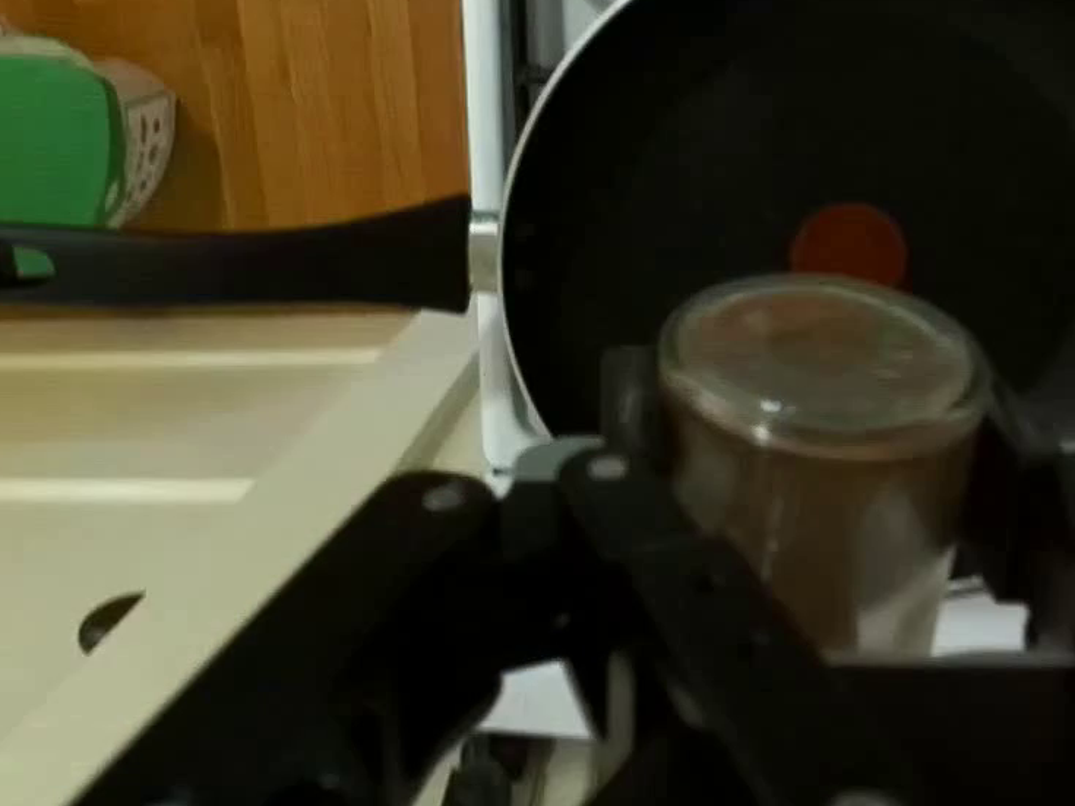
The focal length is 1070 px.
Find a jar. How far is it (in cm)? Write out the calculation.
Position in the image: (825, 370)
Endpoints: (668, 425), (962, 498)
Size in pixels = √((962 - 668)² + (498 - 425)²) = 303 px
Actual size ≈ 4.1 cm
Distance = focal length × actual size / size in pixels = 1070 × 4.1 / 303 = 14.5 cm
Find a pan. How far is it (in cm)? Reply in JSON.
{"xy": [891, 88], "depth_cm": 40.3}
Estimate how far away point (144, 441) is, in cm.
115.3
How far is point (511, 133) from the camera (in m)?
0.461
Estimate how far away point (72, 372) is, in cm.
139.1
